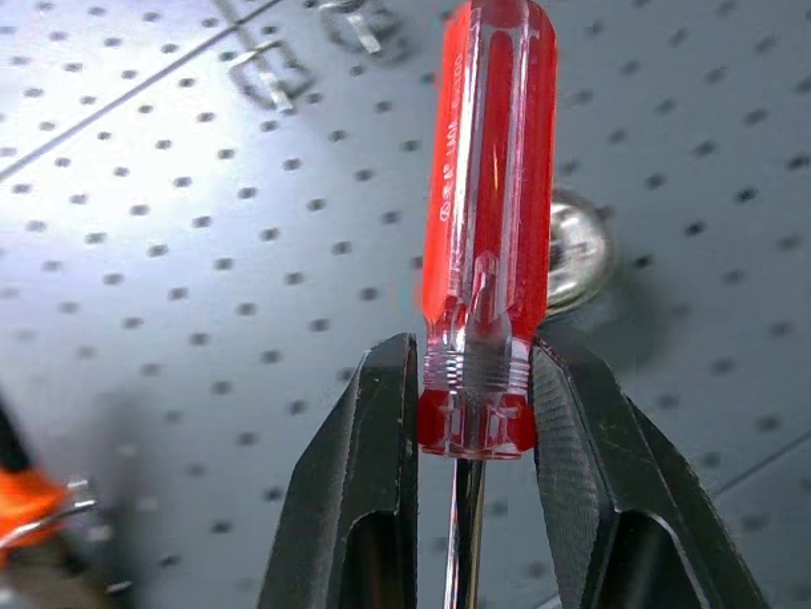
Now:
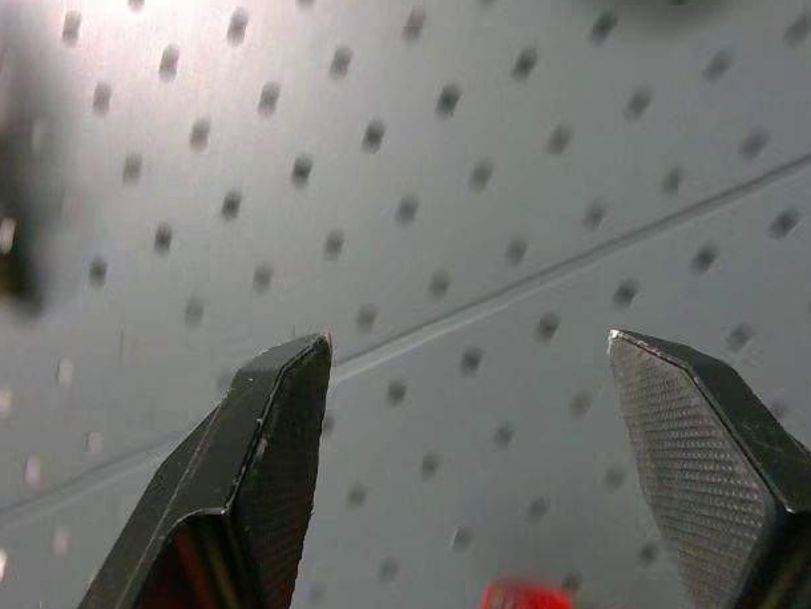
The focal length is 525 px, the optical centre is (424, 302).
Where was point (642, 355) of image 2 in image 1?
on the gripper
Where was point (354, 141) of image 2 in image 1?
hidden
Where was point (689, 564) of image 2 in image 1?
on the gripper
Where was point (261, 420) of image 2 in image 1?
on the gripper
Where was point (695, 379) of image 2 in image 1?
on the gripper
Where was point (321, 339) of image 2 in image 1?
on the gripper
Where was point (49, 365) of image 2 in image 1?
out of view
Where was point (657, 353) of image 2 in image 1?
on the gripper
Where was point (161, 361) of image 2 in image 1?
out of view
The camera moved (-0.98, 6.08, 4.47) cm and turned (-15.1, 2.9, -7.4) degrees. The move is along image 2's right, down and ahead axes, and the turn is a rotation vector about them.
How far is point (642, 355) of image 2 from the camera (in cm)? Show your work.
Same point in image 1: it moves with the camera, so can't triangulate
Depth ≈ 9.2 cm
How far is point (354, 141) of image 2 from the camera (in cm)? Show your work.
Same point in image 1: hidden, so can't triangulate
Depth ≈ 17.4 cm
